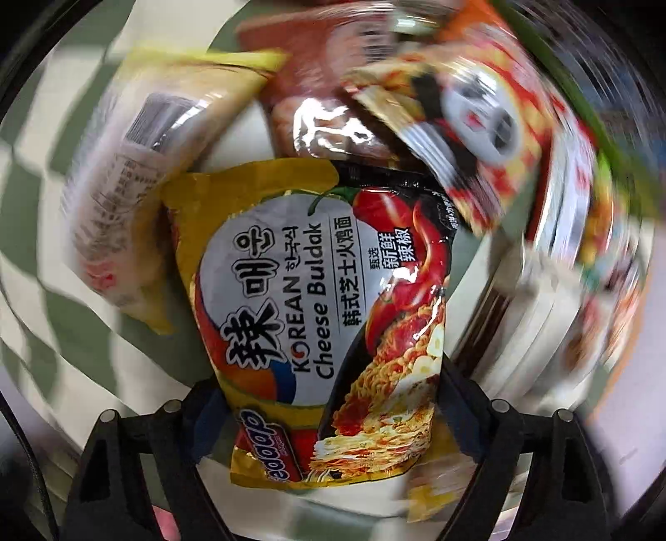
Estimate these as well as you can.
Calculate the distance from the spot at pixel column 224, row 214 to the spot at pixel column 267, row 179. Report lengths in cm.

1.8 cm.

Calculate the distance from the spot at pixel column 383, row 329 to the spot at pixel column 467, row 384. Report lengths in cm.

4.1 cm.

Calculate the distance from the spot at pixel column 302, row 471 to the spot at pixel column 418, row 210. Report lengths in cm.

11.3 cm.

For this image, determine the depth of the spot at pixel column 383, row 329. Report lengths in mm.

75 mm.

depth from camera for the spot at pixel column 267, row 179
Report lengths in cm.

7.3 cm.

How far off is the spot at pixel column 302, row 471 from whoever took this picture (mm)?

88 mm.

